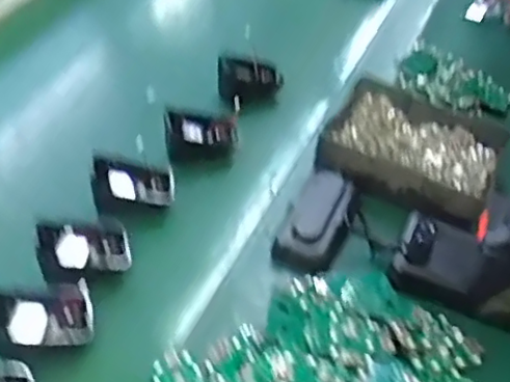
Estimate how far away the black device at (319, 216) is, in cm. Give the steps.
Edges: (341, 174), (290, 270)
Real size ≈ 9.2 cm
Size in the image = √((341 - 290)² + (270 - 174)²) = 109 px
Focal length ≈ 650 px
Distance = focal length · real size / size in the image = 650 · 9.2 / 109 = 54.9 cm
